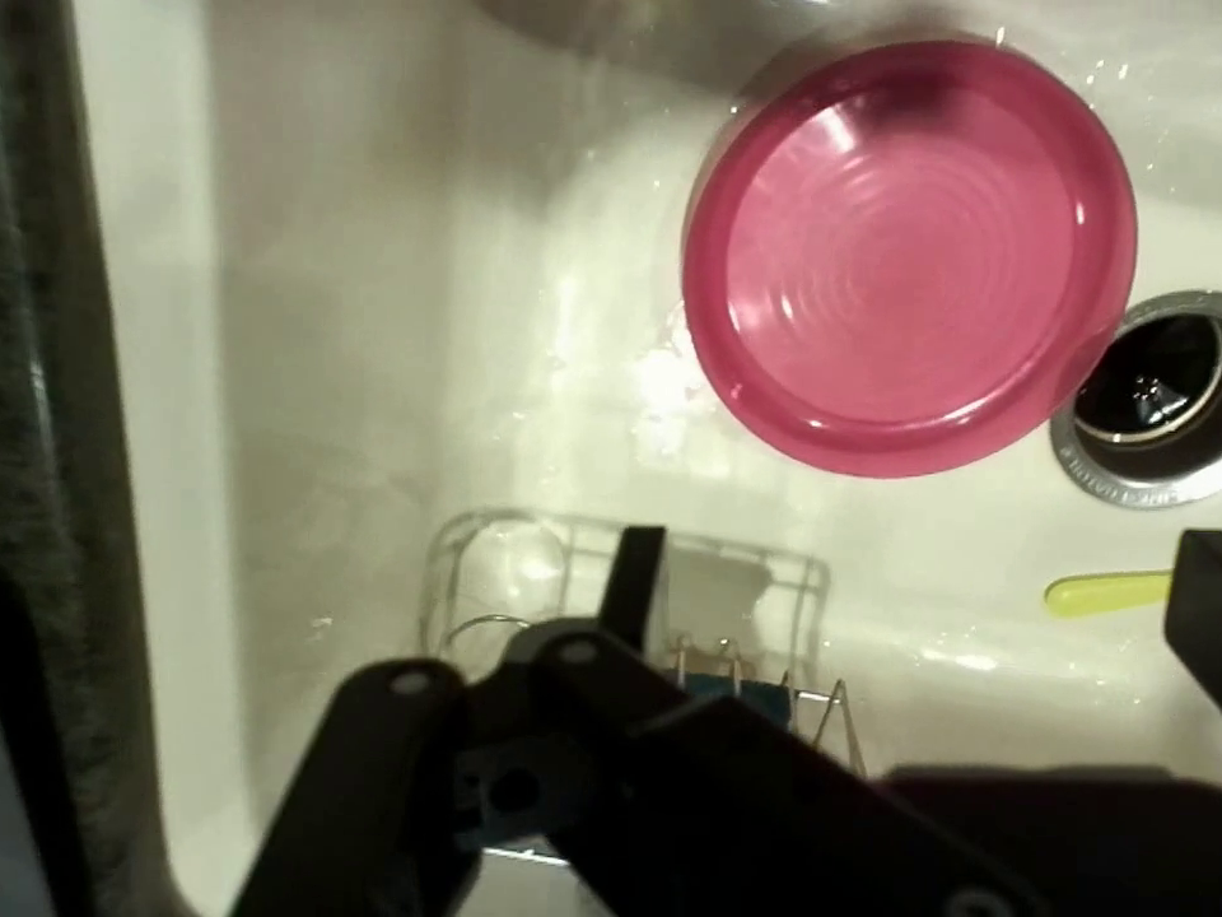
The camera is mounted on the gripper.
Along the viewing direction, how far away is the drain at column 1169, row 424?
0.455 m or so.
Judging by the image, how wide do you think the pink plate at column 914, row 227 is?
Maybe 0.187 m.
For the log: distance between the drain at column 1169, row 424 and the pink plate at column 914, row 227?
Approximately 0.171 m.
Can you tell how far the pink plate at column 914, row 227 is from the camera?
The depth is 0.390 m.
